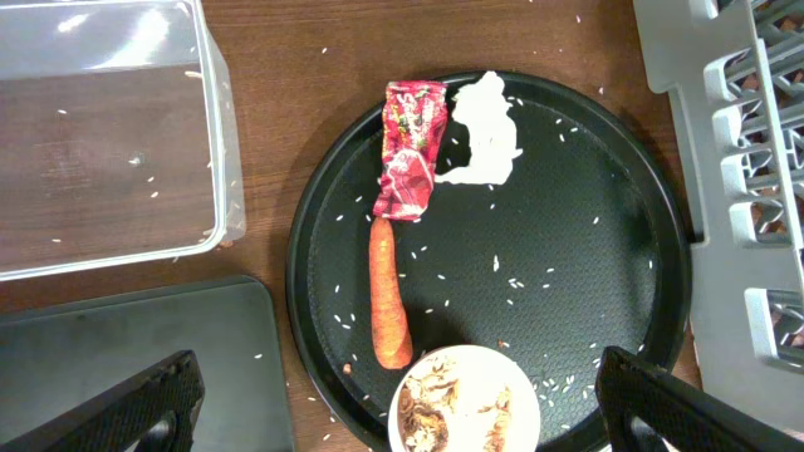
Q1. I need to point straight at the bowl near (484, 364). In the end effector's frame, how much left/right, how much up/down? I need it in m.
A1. right: 0.069 m, then down: 0.185 m

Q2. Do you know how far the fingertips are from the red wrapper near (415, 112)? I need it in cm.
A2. 28.7 cm

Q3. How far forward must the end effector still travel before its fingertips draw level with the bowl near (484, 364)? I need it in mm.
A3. 188 mm

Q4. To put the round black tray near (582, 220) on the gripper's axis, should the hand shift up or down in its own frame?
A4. down

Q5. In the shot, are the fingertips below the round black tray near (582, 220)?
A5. yes

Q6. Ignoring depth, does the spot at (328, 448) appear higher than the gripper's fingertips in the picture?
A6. no

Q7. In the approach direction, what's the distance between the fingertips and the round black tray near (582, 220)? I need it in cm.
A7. 27.7 cm

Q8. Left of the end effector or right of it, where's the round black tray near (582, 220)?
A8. right

